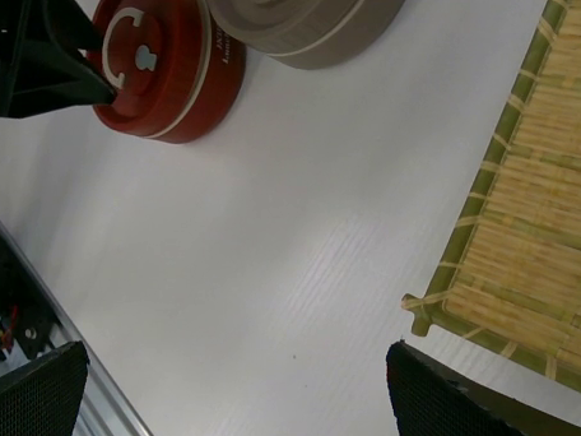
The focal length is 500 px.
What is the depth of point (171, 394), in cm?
42.7
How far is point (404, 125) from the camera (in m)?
0.292
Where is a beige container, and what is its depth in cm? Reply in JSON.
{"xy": [312, 19], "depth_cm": 26.5}
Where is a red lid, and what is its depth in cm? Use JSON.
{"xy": [148, 13], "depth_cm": 34.8}
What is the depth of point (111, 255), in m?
0.484
